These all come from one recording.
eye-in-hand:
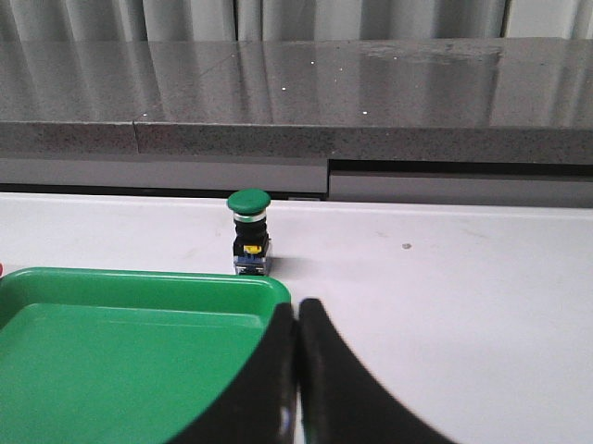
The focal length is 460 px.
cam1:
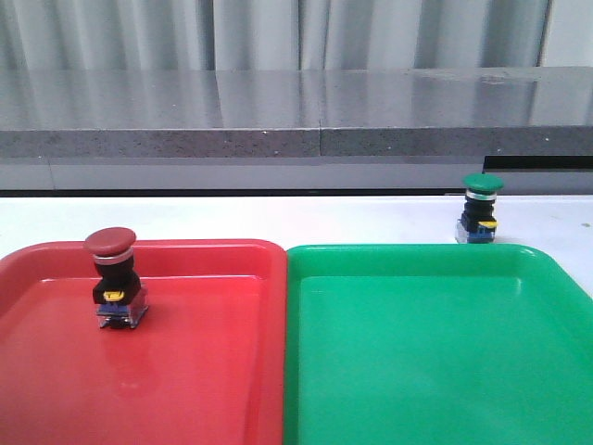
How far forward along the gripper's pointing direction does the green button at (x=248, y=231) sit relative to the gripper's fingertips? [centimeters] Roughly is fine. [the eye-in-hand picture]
27 centimeters.
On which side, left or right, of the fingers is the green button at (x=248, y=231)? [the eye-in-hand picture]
Left.
